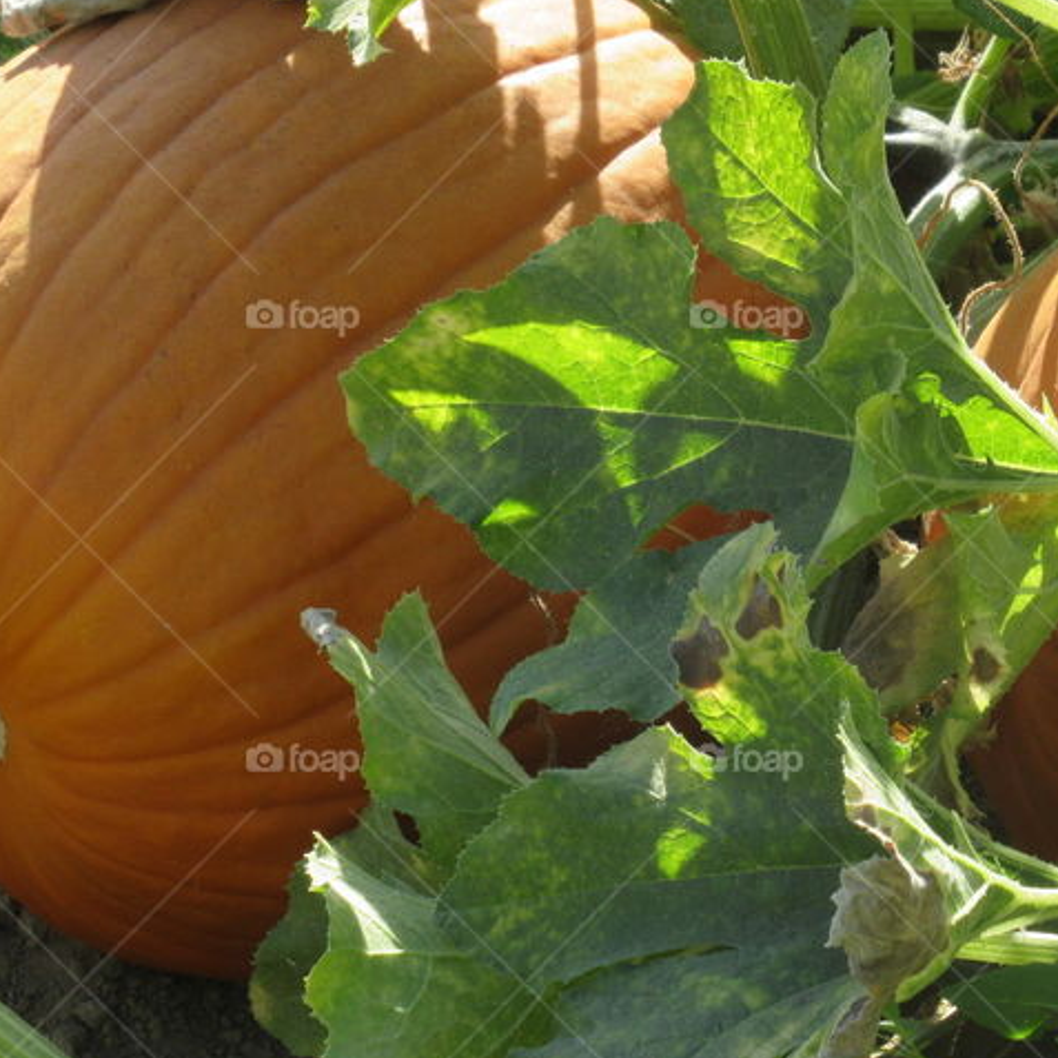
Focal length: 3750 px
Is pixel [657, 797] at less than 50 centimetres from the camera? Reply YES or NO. NO
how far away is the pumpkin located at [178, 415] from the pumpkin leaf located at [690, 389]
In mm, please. 206
